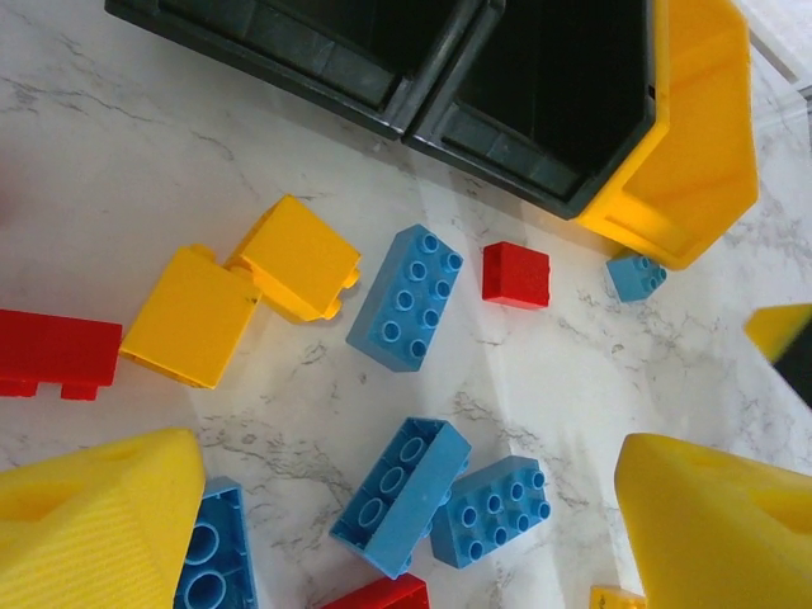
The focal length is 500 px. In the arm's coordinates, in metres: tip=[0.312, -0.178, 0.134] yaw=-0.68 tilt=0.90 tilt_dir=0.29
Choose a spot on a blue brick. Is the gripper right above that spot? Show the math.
Blue brick: pixel (385, 520)
Where the gripper would land: (227, 422)
Error right in the picture ≈ 0.055 m
Error up in the picture ≈ -0.036 m
Picture right, in the arm's axes = (cos(yaw), sin(yaw)) = (cos(-0.68), sin(-0.68)) = (0.778, -0.629)
Picture up, in the arm's axes = (-sin(yaw), cos(yaw)) = (0.629, 0.778)
Move = error right × picture right + error up × picture up = 0.055 × (0.778, -0.629) + (-0.036) × (0.629, 0.778) = (0.020, -0.063) m
New position = tip + move = (0.312, -0.178) + (0.020, -0.063) = (0.332, -0.241) m
Distance to move = √(0.020² + (-0.063)²) = 0.066 m
Lined up (within 0.02 m)? 0.066 ≥ 0.02, so no
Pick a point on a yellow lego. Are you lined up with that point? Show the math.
Yellow lego: pixel (297, 259)
Where the gripper would land: (227, 422)
Error right in the picture ≈ 0.012 m
Error up in the picture ≈ 0.061 m
Picture right, in the arm's axes = (cos(yaw), sin(yaw)) = (cos(-0.68), sin(-0.68)) = (0.778, -0.629)
Picture up, in the arm's axes = (-sin(yaw), cos(yaw)) = (0.629, 0.778)
Move = error right × picture right + error up × picture up = 0.012 × (0.778, -0.629) + 0.061 × (0.629, 0.778) = (0.048, 0.040) m
New position = tip + move = (0.312, -0.178) + (0.048, 0.040) = (0.360, -0.138) m
Distance to move = √(0.048² + 0.040²) = 0.062 m
Lined up (within 0.02 m)? 0.062 ≥ 0.02, so no
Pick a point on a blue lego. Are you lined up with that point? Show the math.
Blue lego: pixel (497, 501)
Where the gripper would land: (227, 422)
Error right in the picture ≈ 0.124 m
Error up in the picture ≈ -0.037 m
Picture right, in the arm's axes = (cos(yaw), sin(yaw)) = (cos(-0.68), sin(-0.68)) = (0.778, -0.629)
Picture up, in the arm's axes = (-sin(yaw), cos(yaw)) = (0.629, 0.778)
Move = error right × picture right + error up × picture up = 0.124 × (0.778, -0.629) + (-0.037) × (0.629, 0.778) = (0.073, -0.107) m
New position = tip + move = (0.312, -0.178) + (0.073, -0.107) = (0.385, -0.285) m
Distance to move = √(0.073² + (-0.107)²) = 0.130 m
Lined up (within 0.02 m)? 0.130 ≥ 0.02, so no
